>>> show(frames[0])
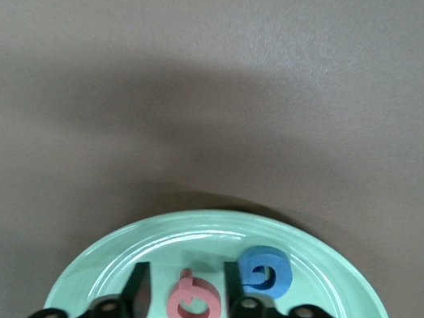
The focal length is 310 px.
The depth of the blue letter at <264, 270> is 174mm.
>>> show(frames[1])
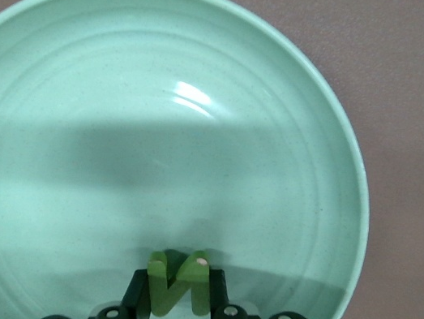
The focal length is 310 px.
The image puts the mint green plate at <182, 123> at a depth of 142mm.
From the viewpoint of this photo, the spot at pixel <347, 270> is 136mm away.
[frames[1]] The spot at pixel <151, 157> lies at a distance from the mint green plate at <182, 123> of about 21mm.
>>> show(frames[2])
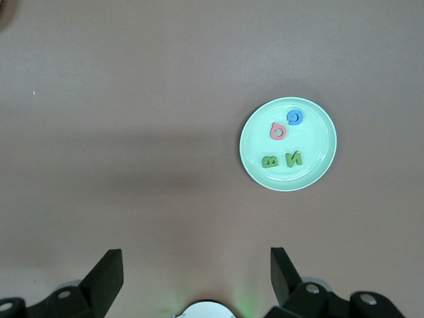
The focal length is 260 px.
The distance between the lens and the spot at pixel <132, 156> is 571mm.
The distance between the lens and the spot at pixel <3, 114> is 561mm.
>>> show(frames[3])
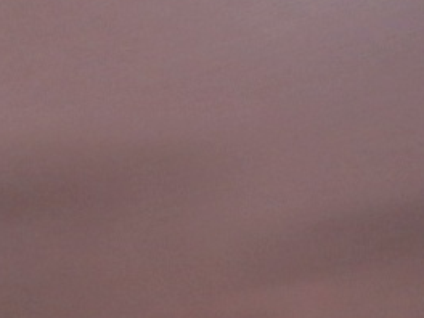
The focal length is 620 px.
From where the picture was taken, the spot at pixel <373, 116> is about 279mm away.
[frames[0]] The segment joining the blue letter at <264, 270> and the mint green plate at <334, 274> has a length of 38mm.
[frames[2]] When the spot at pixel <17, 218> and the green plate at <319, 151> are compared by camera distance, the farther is the spot at pixel <17, 218>.
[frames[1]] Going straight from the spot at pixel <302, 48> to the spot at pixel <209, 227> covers 92mm.
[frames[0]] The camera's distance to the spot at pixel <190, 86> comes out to 159mm.
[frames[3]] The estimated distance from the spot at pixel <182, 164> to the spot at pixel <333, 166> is 67mm.
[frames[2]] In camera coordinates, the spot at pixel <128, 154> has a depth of 571mm.
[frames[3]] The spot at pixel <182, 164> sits 276mm from the camera.
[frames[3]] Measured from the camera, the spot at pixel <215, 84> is 272mm away.
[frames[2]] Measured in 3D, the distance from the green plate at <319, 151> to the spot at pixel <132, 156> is 406mm.
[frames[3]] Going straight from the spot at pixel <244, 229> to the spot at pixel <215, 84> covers 66mm.
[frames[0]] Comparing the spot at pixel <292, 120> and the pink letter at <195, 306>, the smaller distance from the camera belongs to the spot at pixel <292, 120>.
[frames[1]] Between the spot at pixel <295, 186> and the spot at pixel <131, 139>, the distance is 78mm.
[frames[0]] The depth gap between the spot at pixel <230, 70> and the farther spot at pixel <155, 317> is 34mm.
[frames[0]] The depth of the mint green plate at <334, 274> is 169mm.
